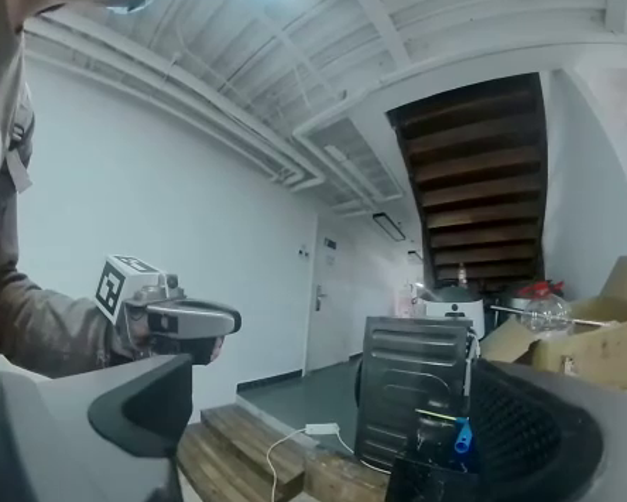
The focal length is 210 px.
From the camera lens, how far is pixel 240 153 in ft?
6.117

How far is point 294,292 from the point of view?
2.400 metres

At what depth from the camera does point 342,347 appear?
302.0 cm

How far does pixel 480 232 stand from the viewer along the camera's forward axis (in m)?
1.930

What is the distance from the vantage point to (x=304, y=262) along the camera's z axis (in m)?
2.582

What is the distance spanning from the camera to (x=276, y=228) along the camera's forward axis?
7.485 ft

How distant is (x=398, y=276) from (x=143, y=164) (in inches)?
218.24

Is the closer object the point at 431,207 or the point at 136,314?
the point at 136,314

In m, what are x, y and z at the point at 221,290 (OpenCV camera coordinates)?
(-0.787, 0.334, 1.712)

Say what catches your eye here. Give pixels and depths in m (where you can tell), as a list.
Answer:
- dark wooden staircase (473, 166): 1.531 m
- black metal stand (432, 498)

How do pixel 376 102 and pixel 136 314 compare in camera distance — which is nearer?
pixel 136 314

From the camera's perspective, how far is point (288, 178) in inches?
91.13

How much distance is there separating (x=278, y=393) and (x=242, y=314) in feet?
2.738

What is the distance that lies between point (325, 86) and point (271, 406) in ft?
8.364

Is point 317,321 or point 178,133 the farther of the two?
point 317,321

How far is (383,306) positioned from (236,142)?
4.036 m

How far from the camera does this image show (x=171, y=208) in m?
1.447

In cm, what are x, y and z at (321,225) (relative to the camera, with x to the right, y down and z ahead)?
(10.7, -35.5, 293.5)
